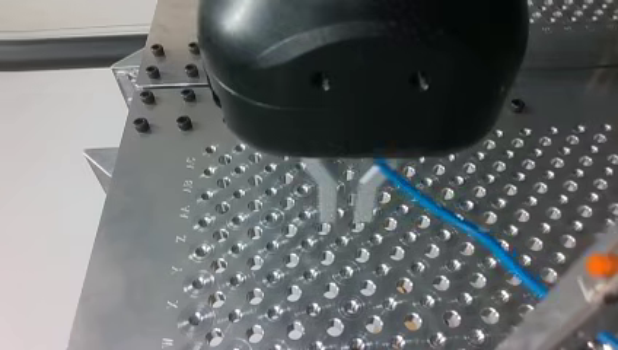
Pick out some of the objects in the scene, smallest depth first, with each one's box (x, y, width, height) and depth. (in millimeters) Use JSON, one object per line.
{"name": "black bolt", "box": [133, 118, 17, 15], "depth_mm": 311}
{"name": "black bolt", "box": [176, 115, 16, 16], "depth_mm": 311}
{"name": "metal bracket", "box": [83, 147, 35, 45], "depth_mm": 317}
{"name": "black bolt", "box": [510, 99, 16, 15], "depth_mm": 323}
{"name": "black bolt", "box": [140, 90, 14, 15], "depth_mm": 329}
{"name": "black bolt", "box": [181, 89, 14, 13], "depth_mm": 330}
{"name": "black bolt", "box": [146, 66, 14, 13], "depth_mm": 346}
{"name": "black bolt", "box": [185, 64, 13, 13], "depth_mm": 353}
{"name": "black bolt", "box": [150, 44, 15, 13], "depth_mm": 364}
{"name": "metal bracket", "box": [111, 50, 30, 56], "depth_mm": 391}

